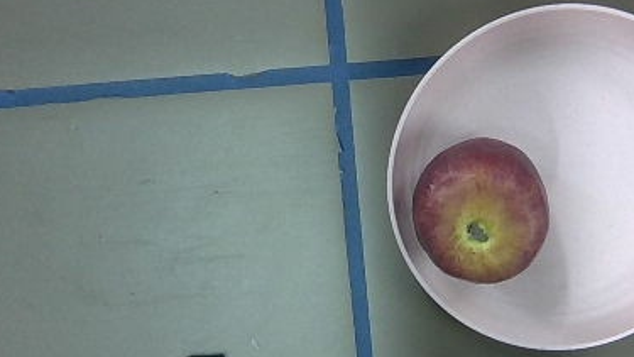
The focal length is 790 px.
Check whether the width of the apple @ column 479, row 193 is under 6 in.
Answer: Yes.
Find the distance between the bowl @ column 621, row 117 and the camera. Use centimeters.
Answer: 45.7 cm.
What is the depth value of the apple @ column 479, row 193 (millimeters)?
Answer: 393 mm.
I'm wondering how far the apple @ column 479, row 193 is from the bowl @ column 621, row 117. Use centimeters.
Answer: 11.7 cm.
